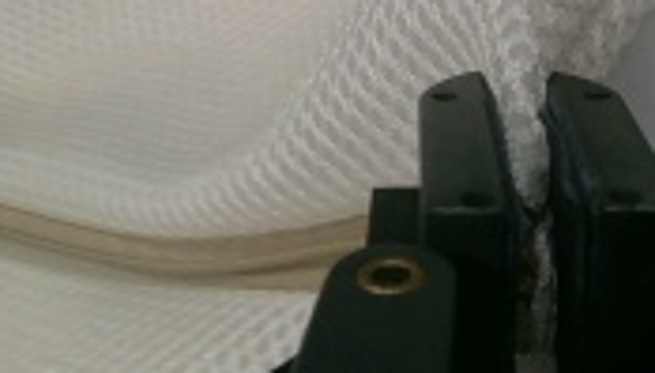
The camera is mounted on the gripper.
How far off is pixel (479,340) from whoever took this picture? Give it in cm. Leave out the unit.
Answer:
8
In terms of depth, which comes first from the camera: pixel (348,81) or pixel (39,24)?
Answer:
pixel (348,81)
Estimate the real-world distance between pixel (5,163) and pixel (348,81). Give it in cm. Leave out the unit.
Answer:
10
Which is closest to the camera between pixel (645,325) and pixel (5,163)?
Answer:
pixel (645,325)
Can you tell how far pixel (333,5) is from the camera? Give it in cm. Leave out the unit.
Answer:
19
